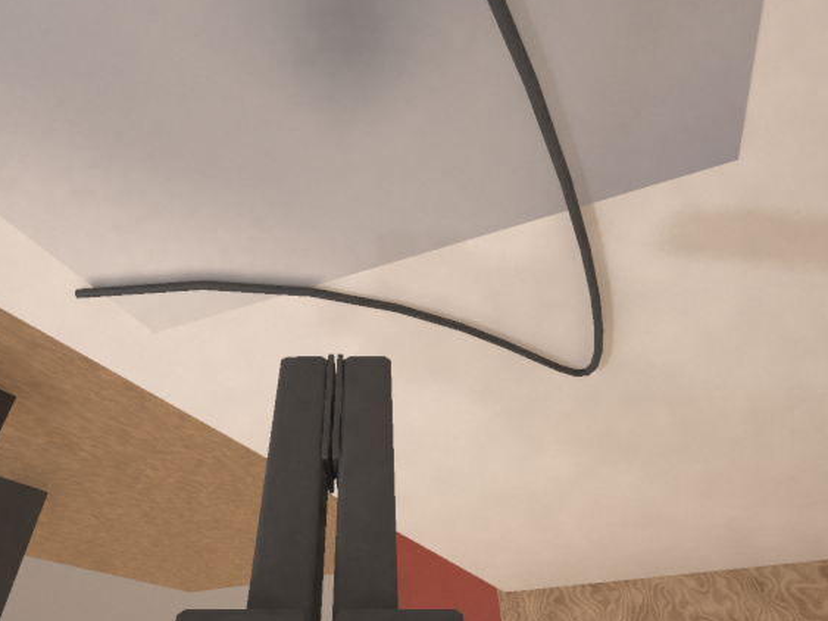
Q1. Is the fingertip distance to point [291, 196] shorter than 13 cm? Yes or no?
A1. Yes

Q2. Sideways distance, fingertips to point [437, 196] in cm?
A2. right: 3.4

Q3. The gripper needs to line up with point [743, 114]; what side-to-side move does that take in cm?
A3. right: 13.0

Q4. What is the distance between the camera and point [437, 196] in cm? Just the number.
A4. 19.1

Q5. Approach-axis distance from fingertips to point [743, 114], please. Answer in cm. Just the number.
A5. 7.9

